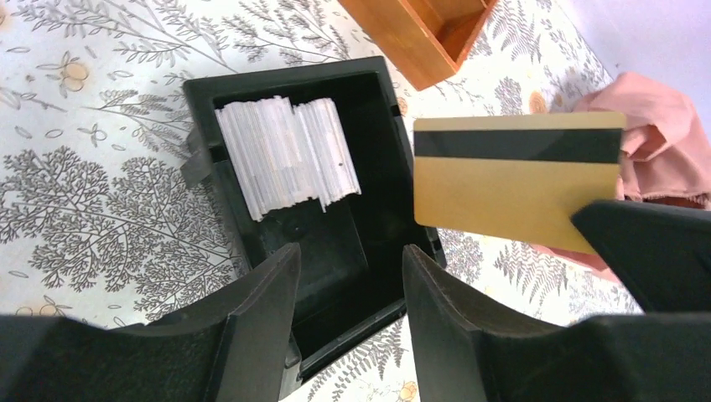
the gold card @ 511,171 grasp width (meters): 0.050
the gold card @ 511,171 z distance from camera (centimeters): 14.5
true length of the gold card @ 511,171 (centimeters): 8.0
